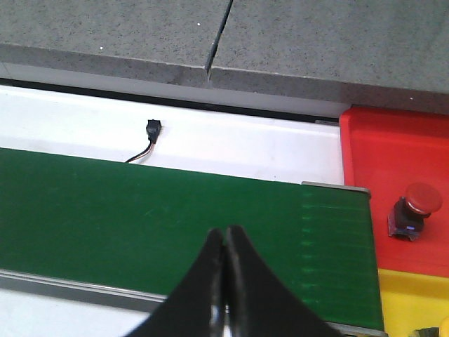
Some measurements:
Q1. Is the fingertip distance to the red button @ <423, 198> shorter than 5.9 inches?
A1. no

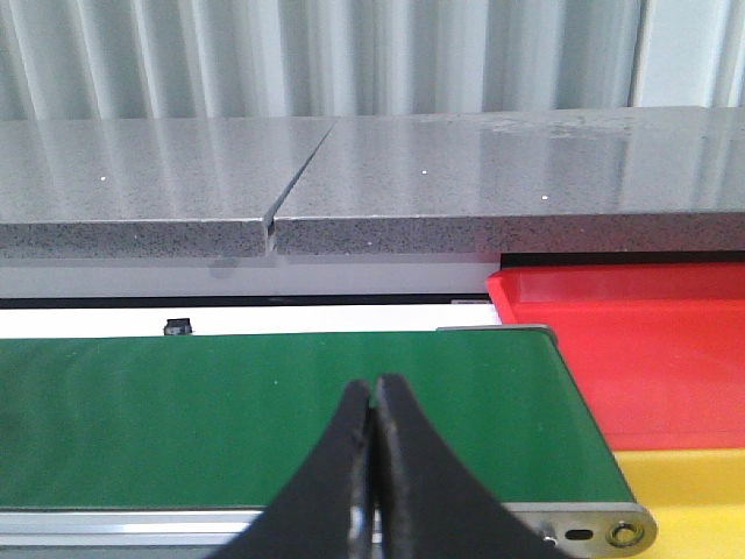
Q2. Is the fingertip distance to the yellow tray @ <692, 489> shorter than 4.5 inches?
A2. no

